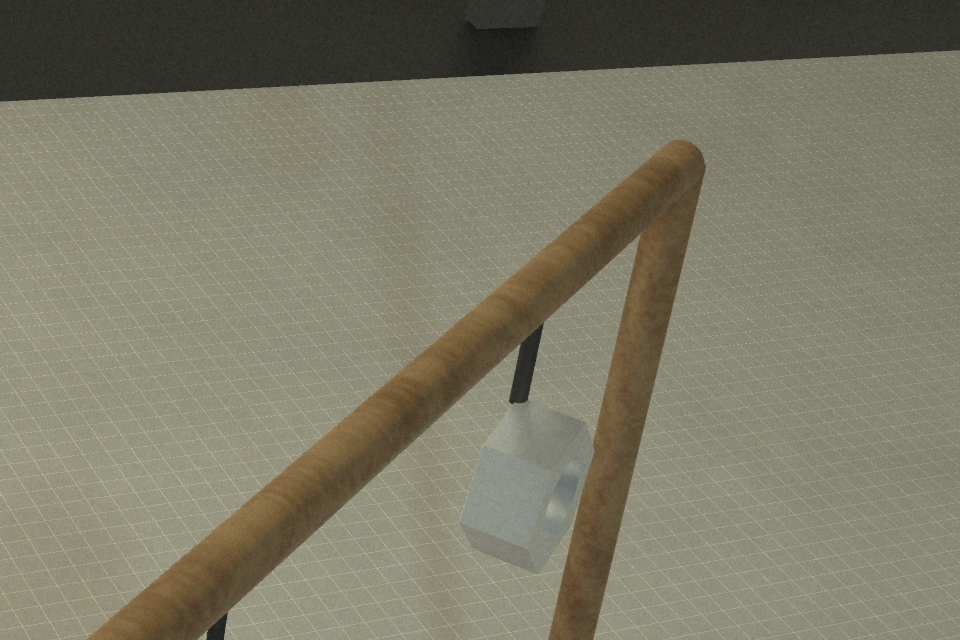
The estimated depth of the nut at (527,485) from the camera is 16.9 in.
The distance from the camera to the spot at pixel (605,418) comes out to 20.3 in.
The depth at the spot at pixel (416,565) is 29.6 in.
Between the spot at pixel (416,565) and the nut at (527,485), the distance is 12.8 in.
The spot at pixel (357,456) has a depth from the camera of 14.4 in.
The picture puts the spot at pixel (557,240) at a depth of 17.3 in.
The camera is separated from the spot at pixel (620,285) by 37.1 in.
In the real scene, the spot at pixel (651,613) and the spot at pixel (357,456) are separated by 15.7 in, point to point.
